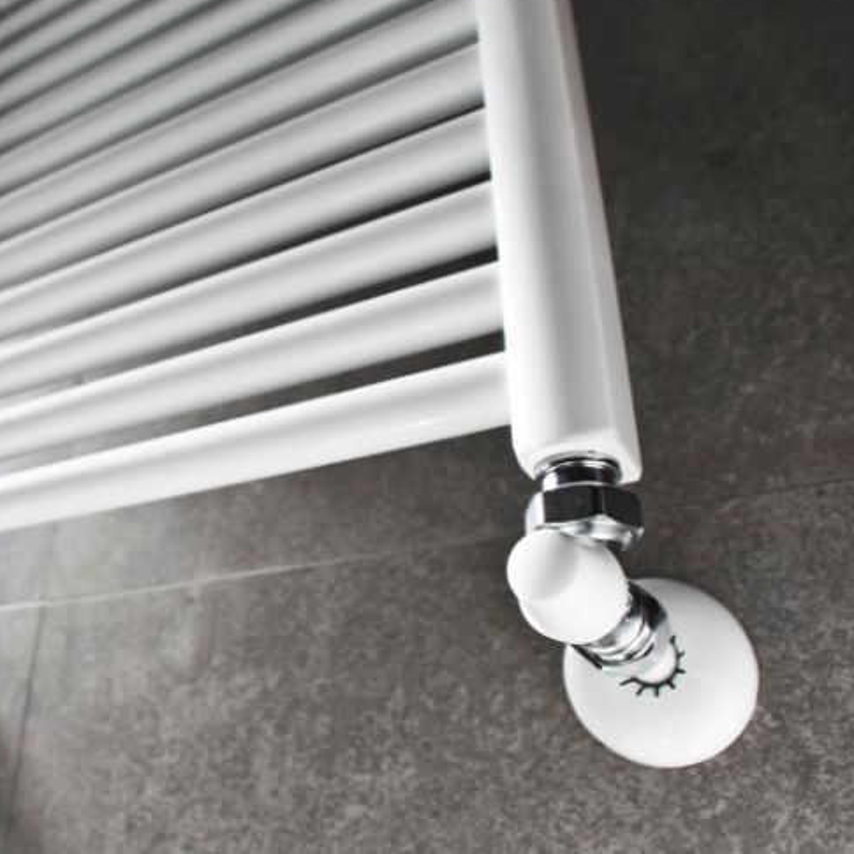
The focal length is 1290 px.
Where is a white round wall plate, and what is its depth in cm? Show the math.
Pixel: (678, 698)
Endpoints: (597, 740), (747, 638)
Apparent size = √((747 - 597)² + (740 - 638)²) = 181 px
Physical size ≈ 6.3 cm
Depth = focal length × physical size / apparent size = 1290 × 6.3 / 181 = 44.9 cm
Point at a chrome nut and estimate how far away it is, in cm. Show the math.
Pixel: (588, 513)
Endpoints: (527, 504), (640, 520)
Apparent size = √((640 - 527)² + (520 - 504)²) = 114 px
Physical size ≈ 3.7 cm
Depth = focal length × physical size / apparent size = 1290 × 3.7 / 114 = 41.9 cm
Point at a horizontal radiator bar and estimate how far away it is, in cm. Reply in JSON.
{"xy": [208, 456], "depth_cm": 49.6}
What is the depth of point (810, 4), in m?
0.559
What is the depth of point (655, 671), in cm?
44.8
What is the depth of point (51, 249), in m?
0.652
